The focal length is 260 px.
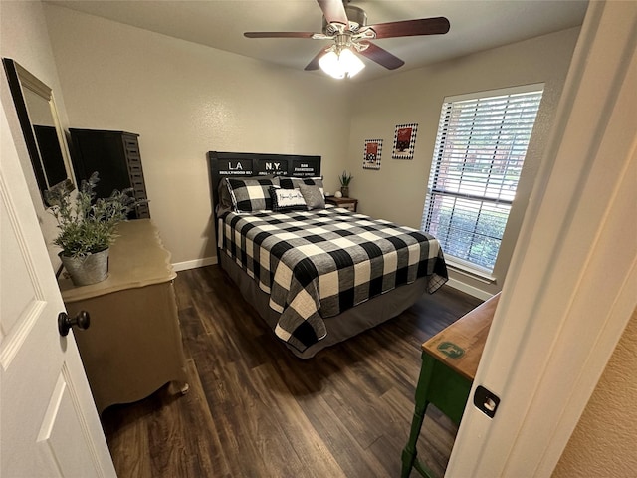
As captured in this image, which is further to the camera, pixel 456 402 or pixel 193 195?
pixel 193 195

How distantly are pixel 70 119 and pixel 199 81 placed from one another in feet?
3.90

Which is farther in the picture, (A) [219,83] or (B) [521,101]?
(A) [219,83]

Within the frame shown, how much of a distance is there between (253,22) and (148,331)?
2.40m

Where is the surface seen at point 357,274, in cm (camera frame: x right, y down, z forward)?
(28, 25, 187)

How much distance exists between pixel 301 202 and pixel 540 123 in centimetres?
233

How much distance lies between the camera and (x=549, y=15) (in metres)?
1.87

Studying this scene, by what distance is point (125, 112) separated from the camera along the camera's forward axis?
249cm

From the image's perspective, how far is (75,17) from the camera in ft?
6.98

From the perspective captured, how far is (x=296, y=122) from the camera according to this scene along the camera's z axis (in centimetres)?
352

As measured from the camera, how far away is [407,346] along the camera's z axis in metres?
2.04

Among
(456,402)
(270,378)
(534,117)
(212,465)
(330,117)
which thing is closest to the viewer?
(456,402)

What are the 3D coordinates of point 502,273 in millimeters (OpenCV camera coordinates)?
(1839, 344, 2643)

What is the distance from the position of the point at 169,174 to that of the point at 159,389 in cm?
211

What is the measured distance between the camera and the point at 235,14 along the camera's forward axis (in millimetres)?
2053

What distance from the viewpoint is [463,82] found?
8.83 feet

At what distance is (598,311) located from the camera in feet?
1.21

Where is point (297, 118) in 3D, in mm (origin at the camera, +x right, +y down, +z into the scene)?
(-285, -1609, 3512)

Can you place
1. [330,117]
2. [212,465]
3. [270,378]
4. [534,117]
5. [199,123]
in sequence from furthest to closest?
[330,117] → [199,123] → [534,117] → [270,378] → [212,465]

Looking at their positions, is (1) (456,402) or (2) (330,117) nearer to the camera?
(1) (456,402)

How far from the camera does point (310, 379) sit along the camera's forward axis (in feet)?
5.60

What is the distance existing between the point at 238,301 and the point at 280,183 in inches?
56.7

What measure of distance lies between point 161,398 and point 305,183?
8.18 ft
